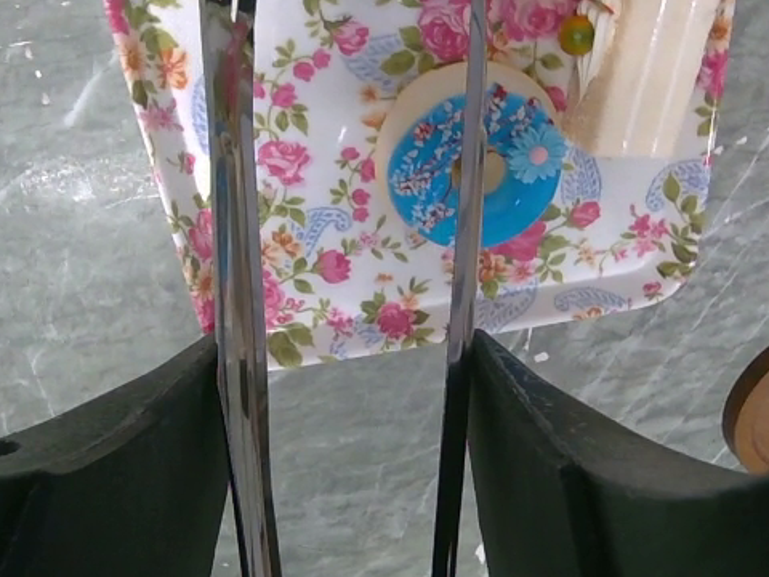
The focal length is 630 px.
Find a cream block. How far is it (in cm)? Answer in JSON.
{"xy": [628, 111], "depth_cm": 21.9}
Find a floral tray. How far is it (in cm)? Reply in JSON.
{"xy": [354, 284], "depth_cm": 27.1}
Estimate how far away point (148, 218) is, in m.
0.249
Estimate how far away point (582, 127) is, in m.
0.230
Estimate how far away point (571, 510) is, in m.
0.065
